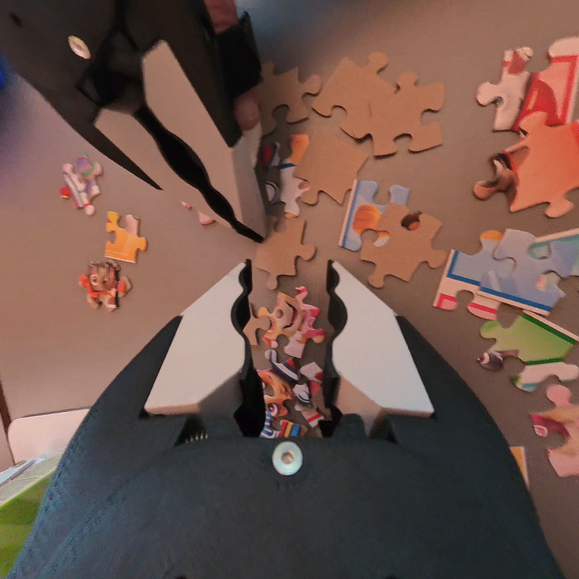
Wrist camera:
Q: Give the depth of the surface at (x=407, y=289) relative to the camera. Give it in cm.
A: Approximately 15.3 centimetres.
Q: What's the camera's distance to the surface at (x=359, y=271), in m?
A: Roughly 0.160 metres from the viewpoint.
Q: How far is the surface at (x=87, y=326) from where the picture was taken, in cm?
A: 23.4 centimetres from the camera.
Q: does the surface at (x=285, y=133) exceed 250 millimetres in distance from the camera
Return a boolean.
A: false
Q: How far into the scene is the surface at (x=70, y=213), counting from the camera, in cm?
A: About 22.5 centimetres from the camera.
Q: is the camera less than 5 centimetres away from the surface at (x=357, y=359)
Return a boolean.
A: false
